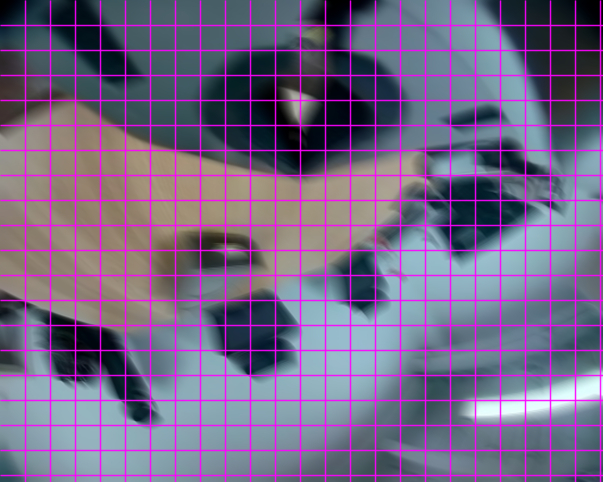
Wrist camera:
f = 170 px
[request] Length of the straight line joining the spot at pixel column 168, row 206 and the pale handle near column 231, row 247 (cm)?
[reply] 11.2 centimetres.
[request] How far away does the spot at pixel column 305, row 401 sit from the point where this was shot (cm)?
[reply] 114.8 centimetres.
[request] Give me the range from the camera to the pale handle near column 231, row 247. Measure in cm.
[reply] 25.8 centimetres.
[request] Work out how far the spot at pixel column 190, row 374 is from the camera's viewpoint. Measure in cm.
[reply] 95.7 centimetres.
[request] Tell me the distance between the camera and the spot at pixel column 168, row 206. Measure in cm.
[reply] 17.4 centimetres.
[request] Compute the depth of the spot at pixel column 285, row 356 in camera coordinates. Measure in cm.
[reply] 93.0 centimetres.
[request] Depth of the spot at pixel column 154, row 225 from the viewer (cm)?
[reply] 18.1 centimetres.
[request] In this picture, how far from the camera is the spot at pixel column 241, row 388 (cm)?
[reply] 105.0 centimetres.
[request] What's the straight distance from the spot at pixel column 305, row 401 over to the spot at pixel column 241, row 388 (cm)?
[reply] 59.9 centimetres.
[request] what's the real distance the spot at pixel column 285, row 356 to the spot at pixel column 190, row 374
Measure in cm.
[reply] 87.0 centimetres.
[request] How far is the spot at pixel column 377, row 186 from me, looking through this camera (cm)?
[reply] 38.2 centimetres.
